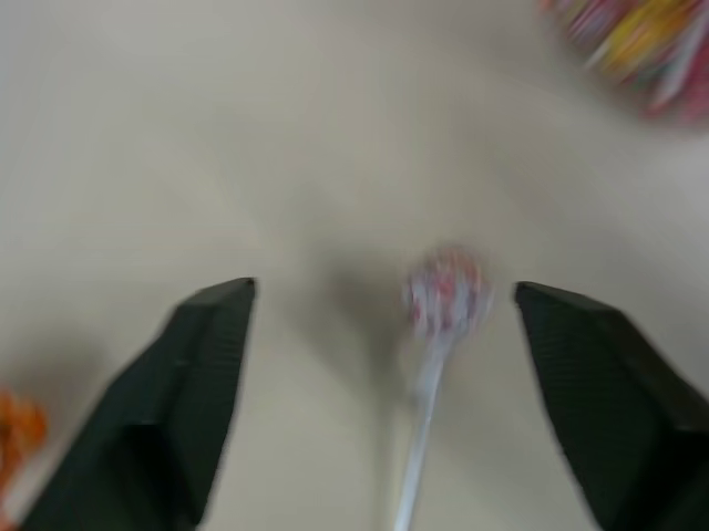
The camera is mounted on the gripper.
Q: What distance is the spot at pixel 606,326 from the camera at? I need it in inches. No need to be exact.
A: It's roughly 3 in from the lens.
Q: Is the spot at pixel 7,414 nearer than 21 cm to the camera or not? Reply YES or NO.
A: YES
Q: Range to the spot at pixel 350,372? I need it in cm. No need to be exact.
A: Roughly 13 cm from the viewpoint.
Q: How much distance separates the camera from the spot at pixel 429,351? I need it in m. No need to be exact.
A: It's about 0.14 m away.
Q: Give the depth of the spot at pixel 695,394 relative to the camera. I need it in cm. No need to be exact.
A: About 6 cm from the camera.
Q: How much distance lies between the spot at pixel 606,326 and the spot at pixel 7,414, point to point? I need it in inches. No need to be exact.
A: I'd say 6 in.
